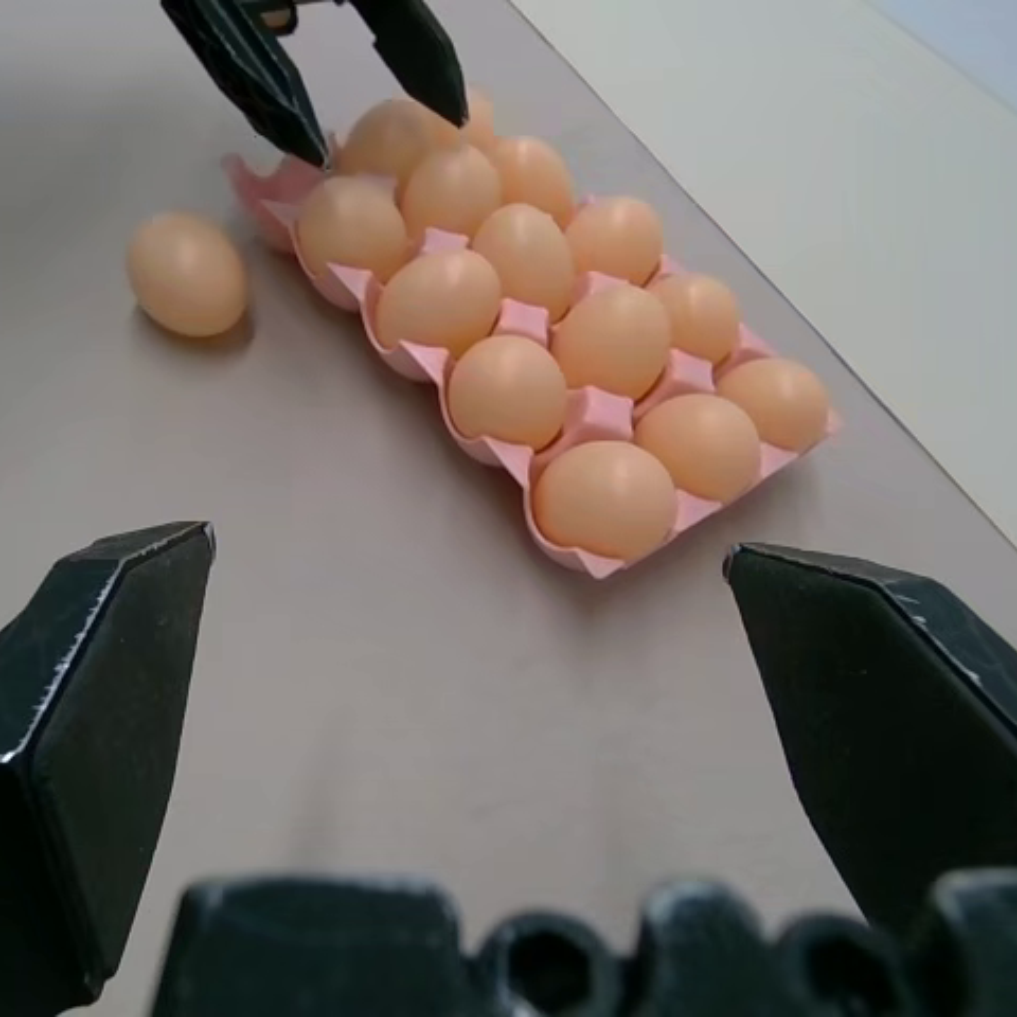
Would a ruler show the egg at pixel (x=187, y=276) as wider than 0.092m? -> no
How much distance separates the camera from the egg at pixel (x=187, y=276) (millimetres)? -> 284mm
